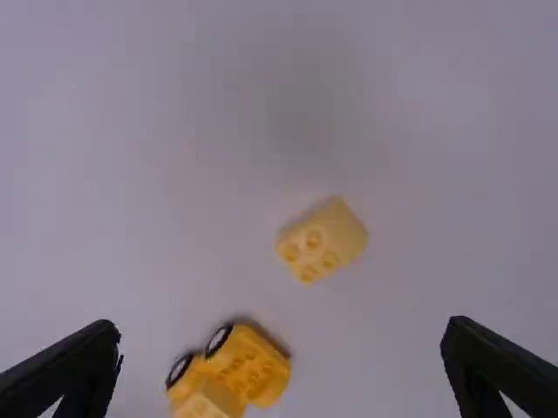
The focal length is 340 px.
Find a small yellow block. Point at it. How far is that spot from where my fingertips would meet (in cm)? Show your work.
Where the fingertips would meet: pixel (282, 338), depth ≈ 9.5 cm
Small yellow block: pixel (320, 243), depth ≈ 19.7 cm
Forward = object depth - fingertip depth = 19.7 - 9.5 = 10.2 cm
Right of the fingertips ≈ 2.2 cm
Down from the fingertips ≈ -1.7 cm
Straight-line distance = √(forward² + right² + down²) = √(10.2² + 2.2² + (-1.7)²) = 10.6 cm
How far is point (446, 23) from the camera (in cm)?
16.5
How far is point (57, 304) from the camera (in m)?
0.266
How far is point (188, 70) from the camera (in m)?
0.189
